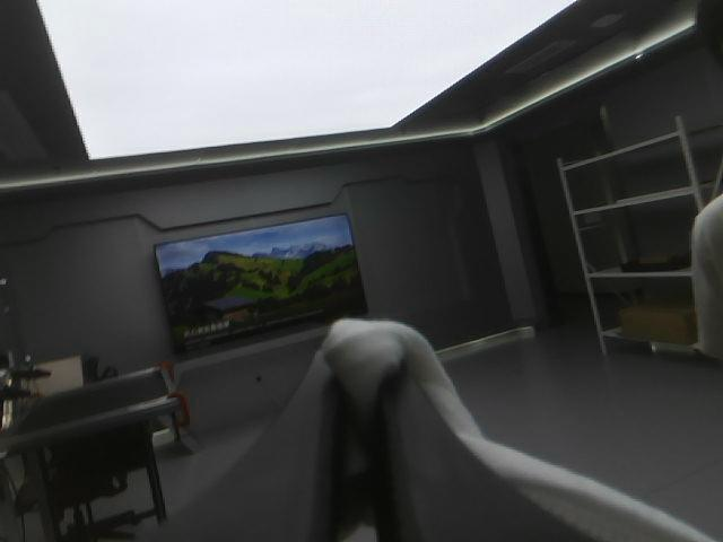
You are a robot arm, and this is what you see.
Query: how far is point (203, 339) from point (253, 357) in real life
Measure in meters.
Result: 0.4 m
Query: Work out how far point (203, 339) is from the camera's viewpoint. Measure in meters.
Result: 3.8 m
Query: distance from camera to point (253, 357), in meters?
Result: 4.0 m
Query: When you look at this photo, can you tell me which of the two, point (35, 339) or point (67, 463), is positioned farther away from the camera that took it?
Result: point (35, 339)
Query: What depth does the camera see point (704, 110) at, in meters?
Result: 4.0 m
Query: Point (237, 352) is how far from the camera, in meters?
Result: 3.9 m
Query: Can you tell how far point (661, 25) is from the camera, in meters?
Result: 3.5 m
